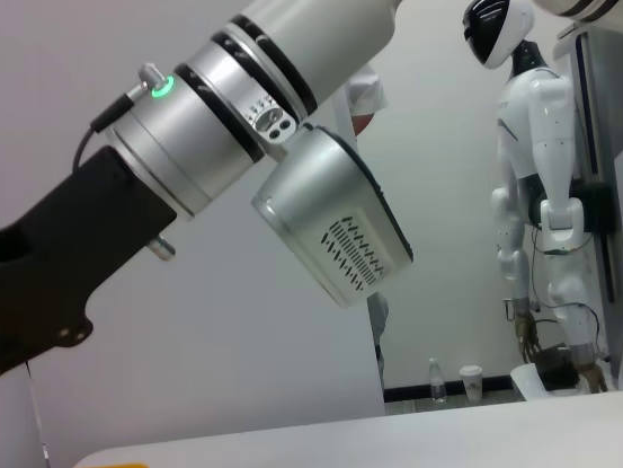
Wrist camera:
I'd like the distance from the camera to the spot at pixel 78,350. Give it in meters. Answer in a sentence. The depth of the spot at pixel 78,350 is 0.78 m.
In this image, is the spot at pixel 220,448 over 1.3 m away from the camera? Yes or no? No
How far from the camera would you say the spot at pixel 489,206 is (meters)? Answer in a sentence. Looking through the camera, the spot at pixel 489,206 is about 2.58 m away.
